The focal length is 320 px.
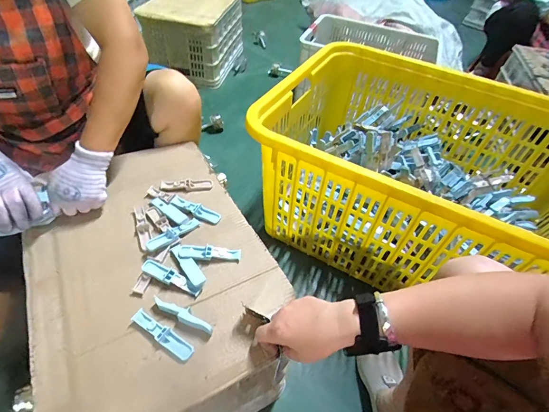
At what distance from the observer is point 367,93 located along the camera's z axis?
3.772ft

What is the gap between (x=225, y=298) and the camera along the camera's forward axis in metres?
0.495

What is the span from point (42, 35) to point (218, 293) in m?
0.540

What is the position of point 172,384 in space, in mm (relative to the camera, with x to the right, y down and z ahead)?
(-129, 225, 405)

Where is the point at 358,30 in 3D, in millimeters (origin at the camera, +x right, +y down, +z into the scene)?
(421, -878, 1599)

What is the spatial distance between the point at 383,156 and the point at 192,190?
50.3 cm

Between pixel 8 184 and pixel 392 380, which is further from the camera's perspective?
pixel 392 380

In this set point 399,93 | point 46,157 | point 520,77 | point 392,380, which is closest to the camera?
point 392,380

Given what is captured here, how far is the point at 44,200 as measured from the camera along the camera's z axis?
52.7 centimetres

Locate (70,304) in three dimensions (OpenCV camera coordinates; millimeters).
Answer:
(-299, 145, 470)

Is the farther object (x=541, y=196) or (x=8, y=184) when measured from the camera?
(x=541, y=196)

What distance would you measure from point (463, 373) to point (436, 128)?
128.1 cm

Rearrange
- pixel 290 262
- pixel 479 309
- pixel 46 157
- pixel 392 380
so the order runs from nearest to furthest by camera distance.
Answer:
pixel 479 309 < pixel 392 380 < pixel 46 157 < pixel 290 262

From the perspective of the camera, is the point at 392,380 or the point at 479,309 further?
the point at 392,380

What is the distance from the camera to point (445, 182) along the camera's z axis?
2.996ft

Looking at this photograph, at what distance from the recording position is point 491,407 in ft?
1.182

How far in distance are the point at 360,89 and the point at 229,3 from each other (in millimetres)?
942

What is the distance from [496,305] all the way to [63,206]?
0.628 metres

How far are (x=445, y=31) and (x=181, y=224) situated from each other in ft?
7.146

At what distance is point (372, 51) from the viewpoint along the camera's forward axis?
100.9cm

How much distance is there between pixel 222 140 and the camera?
1378 millimetres

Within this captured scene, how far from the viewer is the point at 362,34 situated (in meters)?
1.640

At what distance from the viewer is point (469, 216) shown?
1.746ft
